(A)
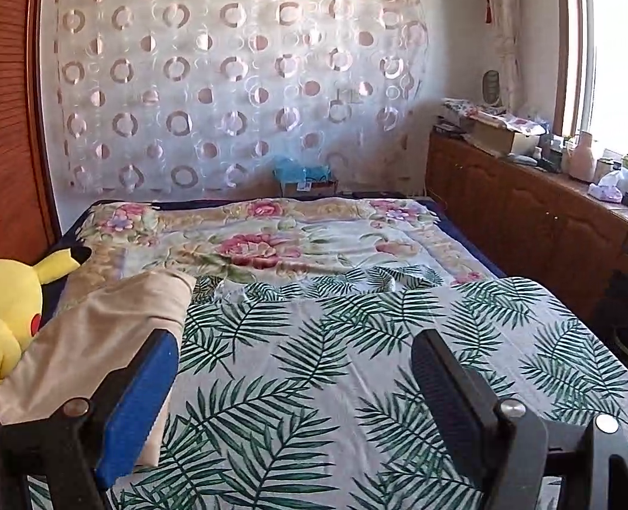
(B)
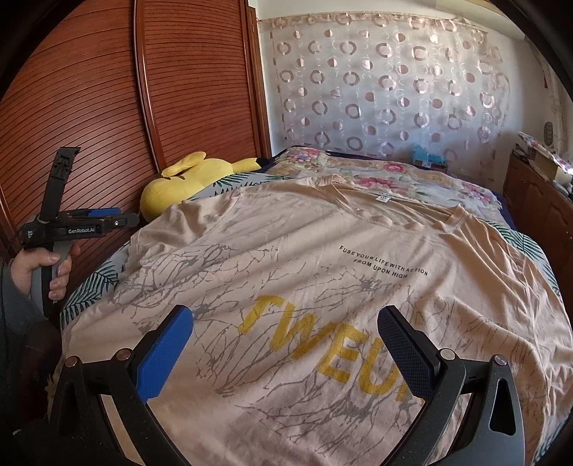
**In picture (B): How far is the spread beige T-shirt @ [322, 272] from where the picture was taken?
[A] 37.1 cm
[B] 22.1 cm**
B

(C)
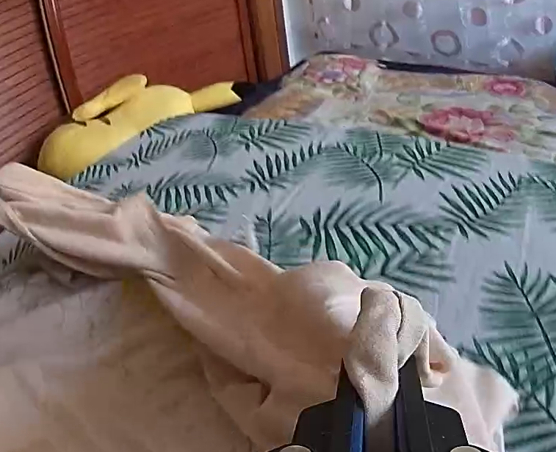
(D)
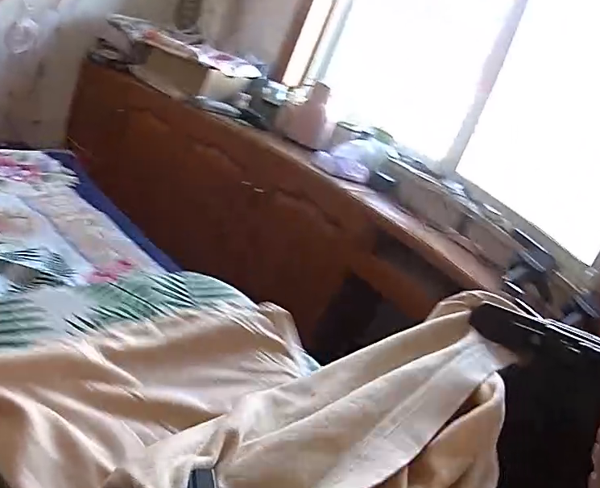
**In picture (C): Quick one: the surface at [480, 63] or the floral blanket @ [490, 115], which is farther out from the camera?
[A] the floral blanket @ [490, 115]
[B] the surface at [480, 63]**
B

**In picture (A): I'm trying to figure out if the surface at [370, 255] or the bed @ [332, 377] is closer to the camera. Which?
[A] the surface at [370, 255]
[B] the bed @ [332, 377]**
B

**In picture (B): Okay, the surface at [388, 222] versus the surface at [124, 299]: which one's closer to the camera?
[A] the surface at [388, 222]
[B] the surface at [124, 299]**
B

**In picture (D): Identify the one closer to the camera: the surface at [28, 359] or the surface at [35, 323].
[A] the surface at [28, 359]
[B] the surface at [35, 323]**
A

